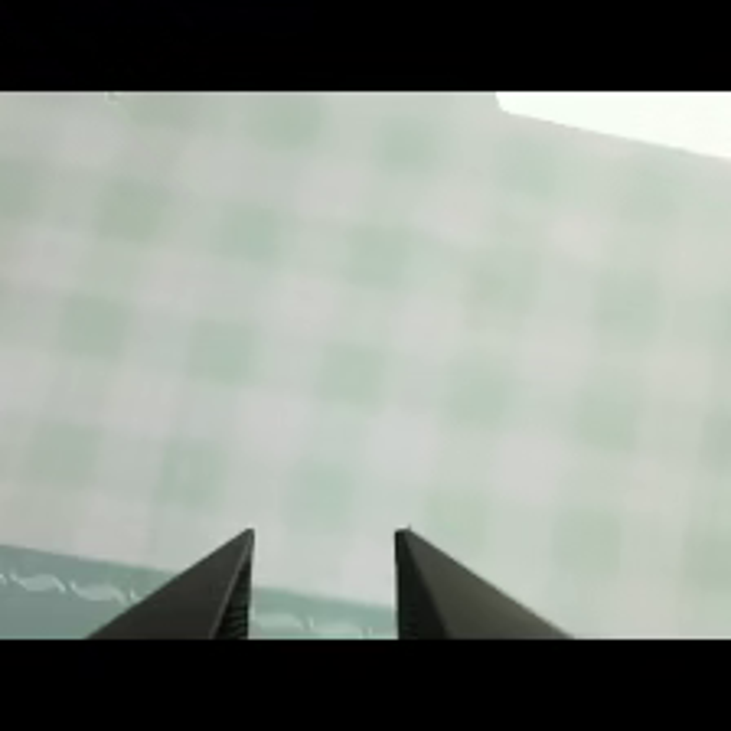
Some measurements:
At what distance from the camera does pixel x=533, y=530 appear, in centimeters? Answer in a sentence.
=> In this image, the depth of pixel x=533, y=530 is roughly 44.7 centimeters.
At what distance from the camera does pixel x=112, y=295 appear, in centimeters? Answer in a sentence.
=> In this image, the depth of pixel x=112, y=295 is roughly 46.0 centimeters.
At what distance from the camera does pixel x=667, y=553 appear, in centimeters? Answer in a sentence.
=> In this image, the depth of pixel x=667, y=553 is roughly 44.8 centimeters.
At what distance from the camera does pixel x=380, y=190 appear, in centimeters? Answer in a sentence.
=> In this image, the depth of pixel x=380, y=190 is roughly 47.2 centimeters.
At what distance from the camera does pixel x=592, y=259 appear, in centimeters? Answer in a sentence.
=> In this image, the depth of pixel x=592, y=259 is roughly 47.0 centimeters.
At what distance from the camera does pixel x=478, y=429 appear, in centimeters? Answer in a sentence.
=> In this image, the depth of pixel x=478, y=429 is roughly 45.6 centimeters.
